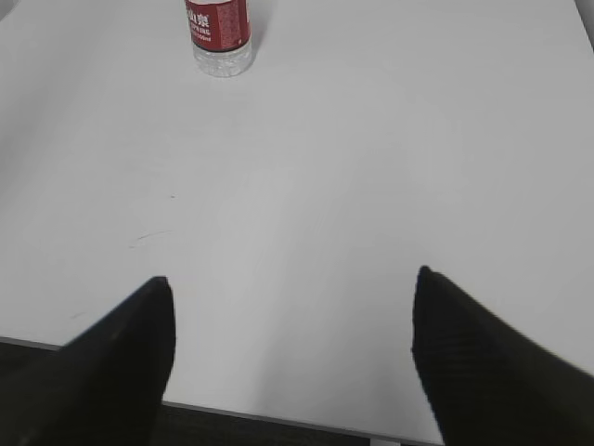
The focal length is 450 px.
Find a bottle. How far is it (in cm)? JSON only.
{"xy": [219, 22], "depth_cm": 44.3}
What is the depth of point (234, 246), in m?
0.384
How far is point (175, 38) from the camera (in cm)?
53.5
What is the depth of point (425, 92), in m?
0.496
